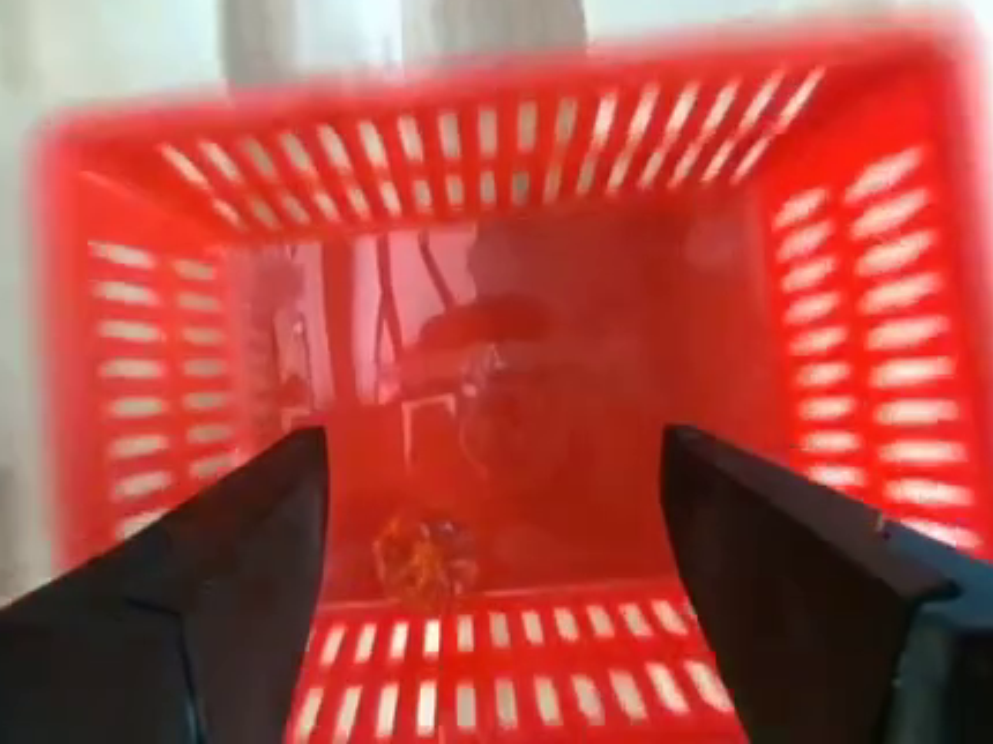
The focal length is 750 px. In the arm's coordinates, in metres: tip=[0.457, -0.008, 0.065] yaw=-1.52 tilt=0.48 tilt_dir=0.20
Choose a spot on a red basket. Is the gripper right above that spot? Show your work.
Red basket: at (499, 262)
Where the gripper would land: (501, 439)
Gap right in the picture ≈ -0.001 m
Gap up in the picture ≈ 0.041 m
Picture right, in the arm's axes = (cos(yaw), sin(yaw)) = (cos(-1.52), sin(-1.52)) = (0.051, -0.999)
Picture up, in the arm's axes = (-sin(yaw), cos(yaw)) = (0.999, 0.051)
Move = gap right × picture right + gap up × picture up = -0.001 × (0.051, -0.999) + 0.041 × (0.999, 0.051) = (0.041, 0.003) m
Goal = tip + move = (0.457, -0.008) + (0.041, 0.003) = (0.498, -0.005) m
Length of the move = √(0.041² + 0.003²) = 0.041 m
Lined up (within 0.02 m)? 0.041 ≥ 0.02, so no
